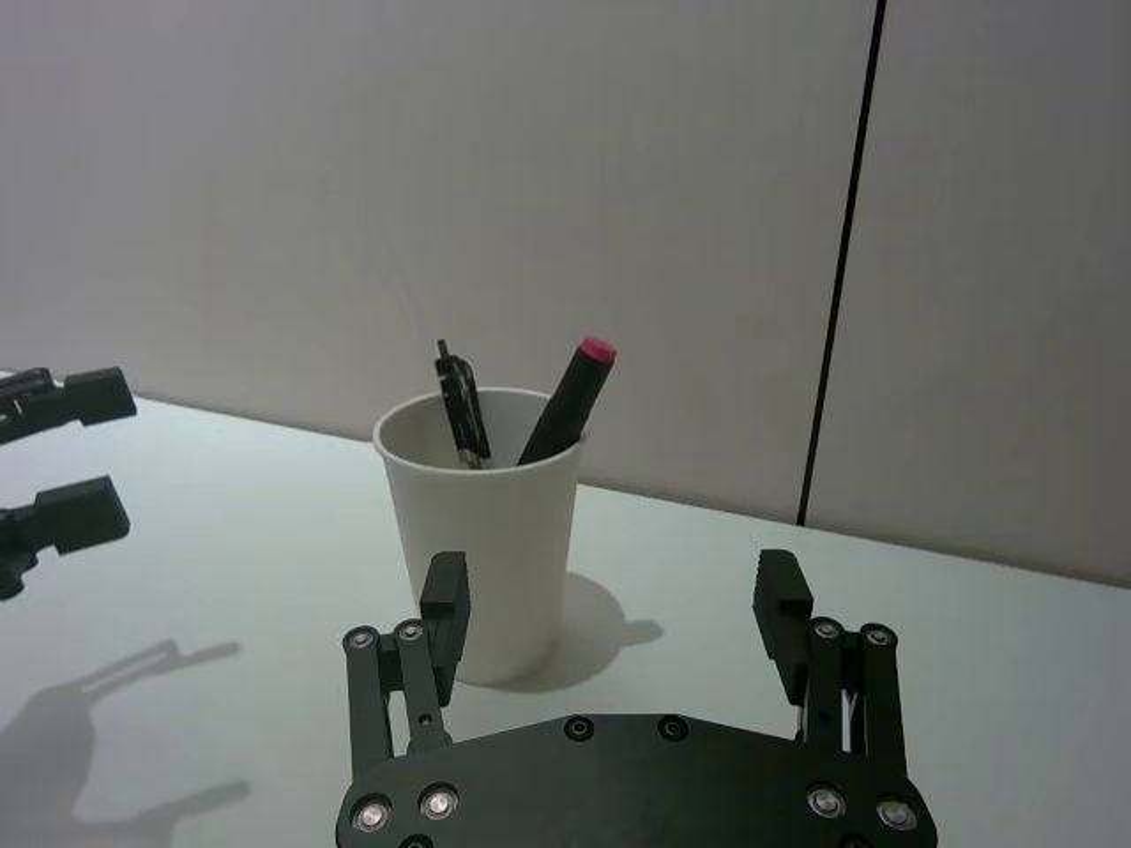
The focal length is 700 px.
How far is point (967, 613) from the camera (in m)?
0.36
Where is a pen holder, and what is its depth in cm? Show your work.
Pixel: (504, 513)
Edge pixels: (404, 554), (572, 510)
Size in pixels = √((572 - 404)² + (554 - 510)²) = 174 px
Actual size ≈ 7.1 cm
Depth = focal length · actual size / size in pixels = 700 · 7.1 / 174 = 28.6 cm
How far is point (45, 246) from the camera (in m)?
0.59
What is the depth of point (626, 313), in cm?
43.2
